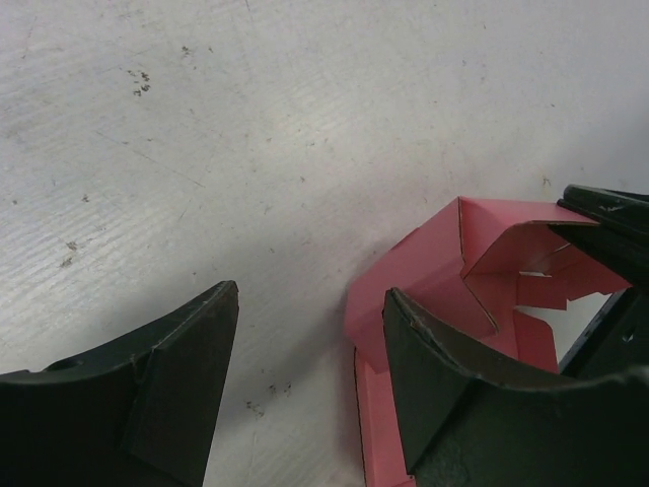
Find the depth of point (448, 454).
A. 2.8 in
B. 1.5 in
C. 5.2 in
A
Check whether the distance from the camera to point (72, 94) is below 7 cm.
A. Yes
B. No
B
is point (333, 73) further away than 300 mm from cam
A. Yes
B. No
B
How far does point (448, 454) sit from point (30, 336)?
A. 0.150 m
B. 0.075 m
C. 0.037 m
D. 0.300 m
A
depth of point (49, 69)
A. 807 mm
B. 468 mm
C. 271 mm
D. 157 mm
D
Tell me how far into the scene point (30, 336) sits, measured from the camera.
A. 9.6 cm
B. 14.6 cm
B
